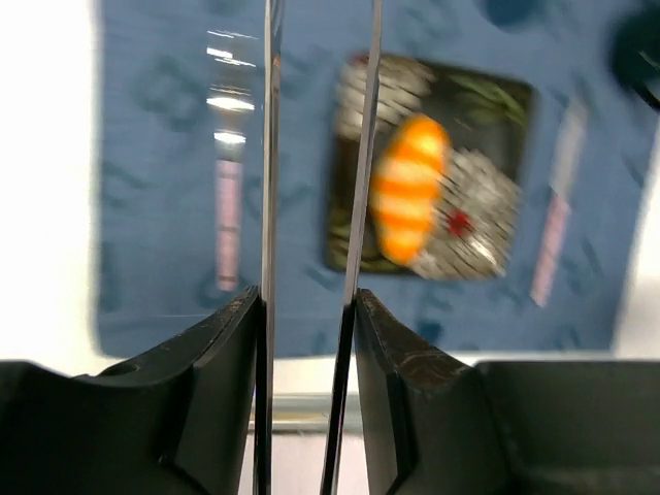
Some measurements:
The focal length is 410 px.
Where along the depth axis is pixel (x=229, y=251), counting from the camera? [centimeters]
roughly 36.3 cm
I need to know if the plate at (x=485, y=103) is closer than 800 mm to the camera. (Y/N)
Y
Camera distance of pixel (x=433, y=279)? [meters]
roughly 0.418 m
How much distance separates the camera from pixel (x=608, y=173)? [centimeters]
roughly 44.2 cm
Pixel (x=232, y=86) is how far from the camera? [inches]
roughly 13.2 in
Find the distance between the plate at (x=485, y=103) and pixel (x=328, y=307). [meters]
roughly 0.243 m
